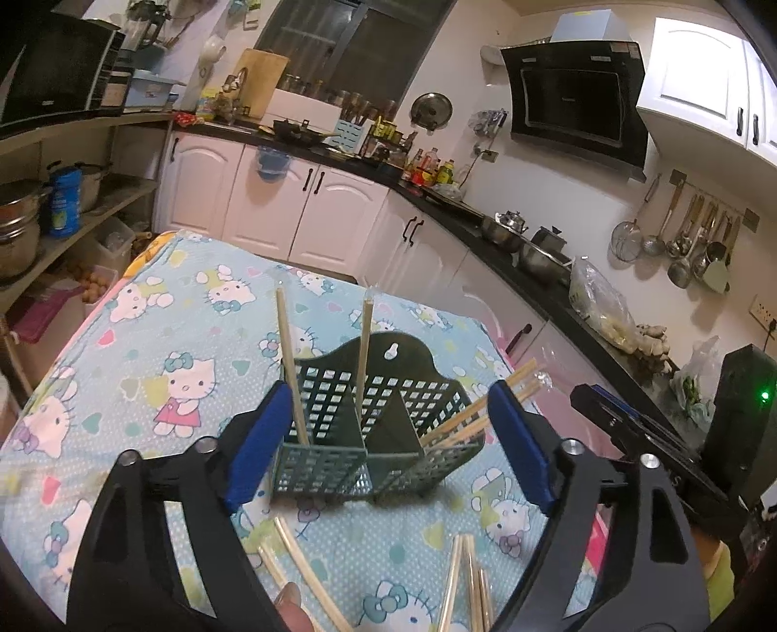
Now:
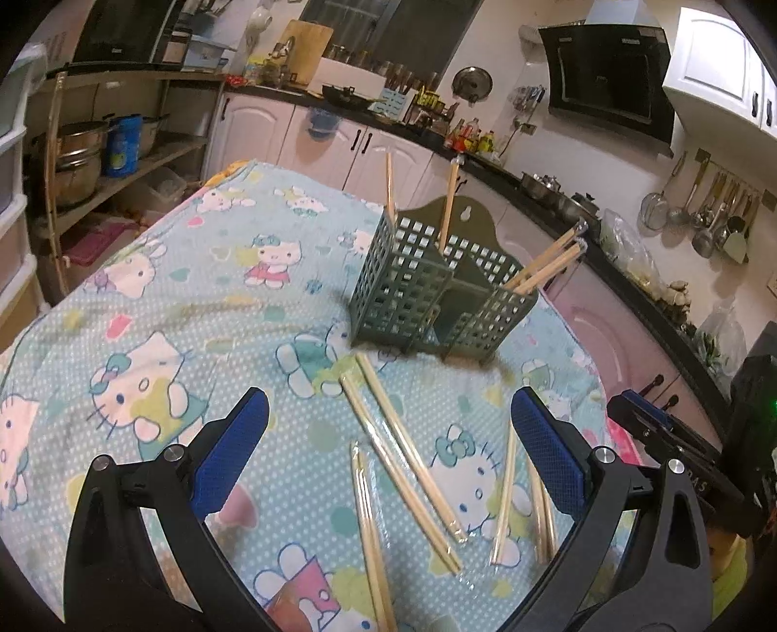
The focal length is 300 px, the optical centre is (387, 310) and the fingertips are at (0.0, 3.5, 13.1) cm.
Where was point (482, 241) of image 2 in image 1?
[416, 376]
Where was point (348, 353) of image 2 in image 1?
[266, 517]
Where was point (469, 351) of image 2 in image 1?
[406, 489]
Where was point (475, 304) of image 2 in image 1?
[402, 464]
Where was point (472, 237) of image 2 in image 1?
[402, 375]
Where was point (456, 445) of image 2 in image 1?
[386, 600]
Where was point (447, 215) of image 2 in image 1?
[361, 365]
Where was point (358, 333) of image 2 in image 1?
[274, 494]
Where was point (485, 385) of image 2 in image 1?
[425, 523]
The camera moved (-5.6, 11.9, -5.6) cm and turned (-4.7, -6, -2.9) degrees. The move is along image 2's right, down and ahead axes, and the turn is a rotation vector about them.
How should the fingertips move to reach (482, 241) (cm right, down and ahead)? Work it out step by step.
In image 1: (416, 376)
Lens distortion: small
Without the rotation = (416, 376) rotated by (4.7, 6, 2.9) degrees = (445, 354)
Parallax in y = 354 - 241 = 113 px
Pixels from centre = 354 - 310 = 44 px
Depth = (focal length * move down - pixels from centre * move ahead) / parallax = (300 * 11.9 - 44 * (-5.6)) / 113 = (3570 - (-246.4)) / 113 = 3816.4 / 113 = 33.8 cm
Right of the camera ~ 11.3 cm
Down from the camera ~ -8.2 cm
Offset = (right, down, depth) - fingertips = (11.3, -8.2, 33.8) - (0.0, 3.5, 13.1) = (11.3, -11.7, 20.7) cm
Would closing now pinch that exact spot? no
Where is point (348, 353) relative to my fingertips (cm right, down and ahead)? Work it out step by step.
In image 1: (266, 517)
Lens distortion: too large to triangulate
Depth by eye ~ 28.1 cm
Right of the camera = (x - centre x) * depth / focal length = (348 - 387) * 28.1 / 300 = -3.7 cm
Down from the camera = (y - centre y) * depth / focal length = (353 - 310) * 28.1 / 300 = 4.0 cm
Offset = (right, down, depth) - fingertips = (-3.7, 4.0, 28.1) - (0.0, 3.5, 13.1) = (-3.7, 0.5, 15.0) cm
Would closing now pinch that exact spot? no
